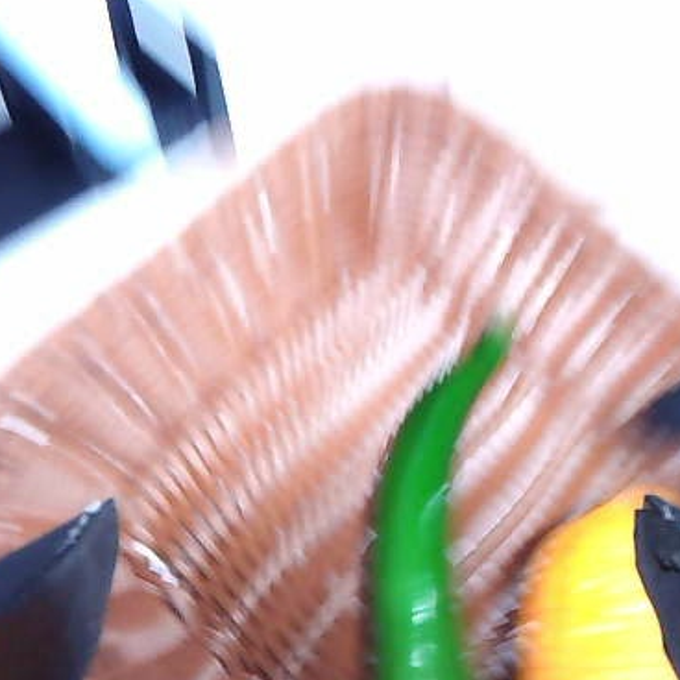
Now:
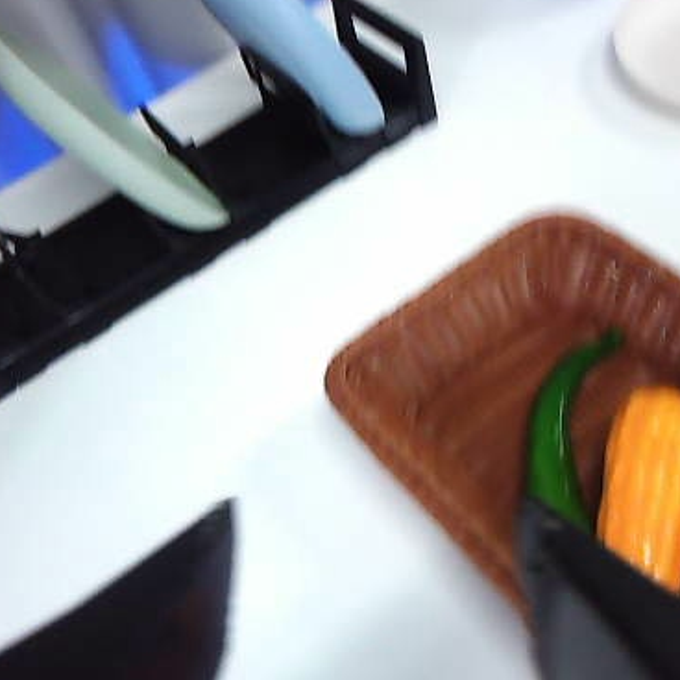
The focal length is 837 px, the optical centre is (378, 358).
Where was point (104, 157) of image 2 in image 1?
out of view
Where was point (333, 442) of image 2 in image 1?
hidden
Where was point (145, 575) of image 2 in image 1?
on the gripper
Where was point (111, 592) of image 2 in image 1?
on the gripper
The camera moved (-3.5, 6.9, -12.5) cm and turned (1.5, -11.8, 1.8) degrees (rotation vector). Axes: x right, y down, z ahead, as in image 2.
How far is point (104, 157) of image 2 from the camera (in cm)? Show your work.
Match in image 1: out of view, so can't triangulate
Estimated depth ≈ 51.5 cm
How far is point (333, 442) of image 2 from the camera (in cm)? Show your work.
Match in image 1: hidden, so can't triangulate
Estimated depth ≈ 51.9 cm
